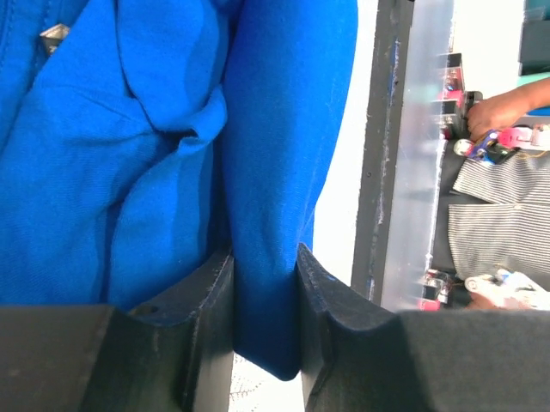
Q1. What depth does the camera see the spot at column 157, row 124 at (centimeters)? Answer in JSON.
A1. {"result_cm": 11.6}

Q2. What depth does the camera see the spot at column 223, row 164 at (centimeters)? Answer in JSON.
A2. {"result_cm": 13.1}

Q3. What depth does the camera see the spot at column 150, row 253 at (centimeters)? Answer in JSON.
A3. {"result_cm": 11.6}

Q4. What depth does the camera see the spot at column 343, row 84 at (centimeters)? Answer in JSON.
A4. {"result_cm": 13.8}

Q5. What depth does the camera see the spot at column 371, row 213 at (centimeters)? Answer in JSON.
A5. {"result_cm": 35.1}

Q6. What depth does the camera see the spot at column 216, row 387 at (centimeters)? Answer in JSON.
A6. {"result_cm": 8.5}

